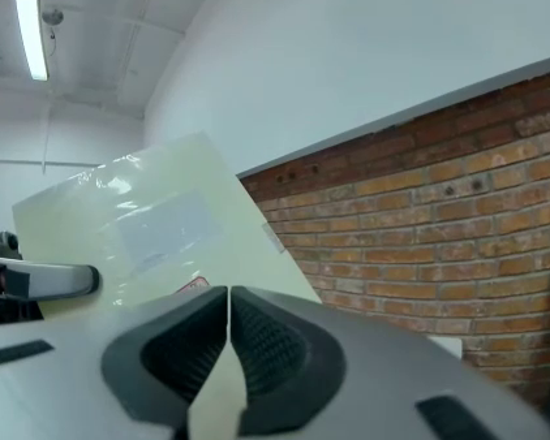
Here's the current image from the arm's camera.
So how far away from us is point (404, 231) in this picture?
60.4 cm
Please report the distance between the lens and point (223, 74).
92.6 cm
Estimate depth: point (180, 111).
138.5 cm
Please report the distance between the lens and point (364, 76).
48.0 cm
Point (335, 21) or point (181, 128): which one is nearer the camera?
point (335, 21)
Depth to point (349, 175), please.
70.8 cm
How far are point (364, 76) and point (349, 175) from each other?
33.7 cm
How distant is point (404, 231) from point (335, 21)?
73.1 cm
